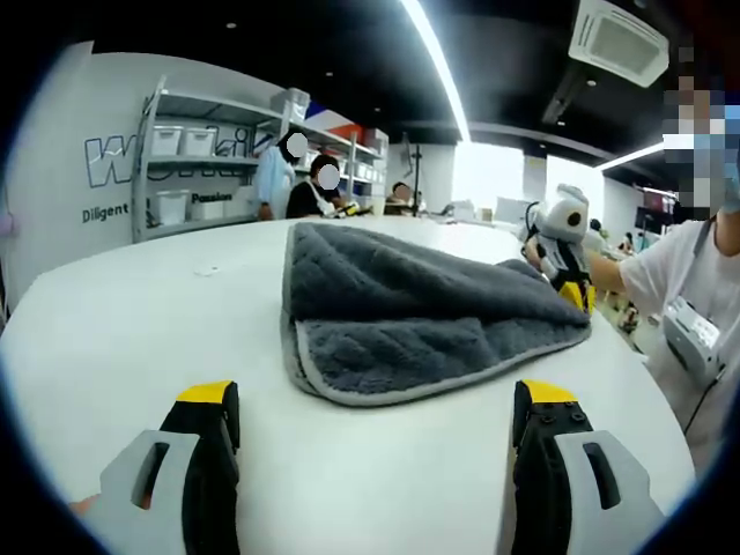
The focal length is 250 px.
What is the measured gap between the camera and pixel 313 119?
3.475m

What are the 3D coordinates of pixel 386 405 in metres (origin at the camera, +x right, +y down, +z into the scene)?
(0.007, 0.072, 0.126)

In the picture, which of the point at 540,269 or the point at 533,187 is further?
the point at 533,187

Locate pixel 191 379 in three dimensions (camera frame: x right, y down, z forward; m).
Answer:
(-0.119, 0.066, 0.116)

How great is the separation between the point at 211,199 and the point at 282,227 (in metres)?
2.107

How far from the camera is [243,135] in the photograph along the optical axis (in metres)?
2.334

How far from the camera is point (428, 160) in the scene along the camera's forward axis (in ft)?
18.313

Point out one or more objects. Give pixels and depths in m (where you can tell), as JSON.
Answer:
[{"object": "white worktop", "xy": [139, 312]}, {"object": "grey towel", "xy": [423, 318], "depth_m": 0.171}]

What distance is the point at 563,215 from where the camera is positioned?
251 millimetres

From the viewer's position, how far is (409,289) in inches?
6.62

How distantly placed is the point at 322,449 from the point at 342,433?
0.015 m

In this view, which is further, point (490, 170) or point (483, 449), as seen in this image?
point (490, 170)

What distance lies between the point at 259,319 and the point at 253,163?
2407mm

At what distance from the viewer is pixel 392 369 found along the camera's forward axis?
13.8 cm

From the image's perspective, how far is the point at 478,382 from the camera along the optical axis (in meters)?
0.144

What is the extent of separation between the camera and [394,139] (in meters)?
5.478

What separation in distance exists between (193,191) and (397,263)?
9.237ft

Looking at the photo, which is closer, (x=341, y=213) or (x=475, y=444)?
(x=475, y=444)
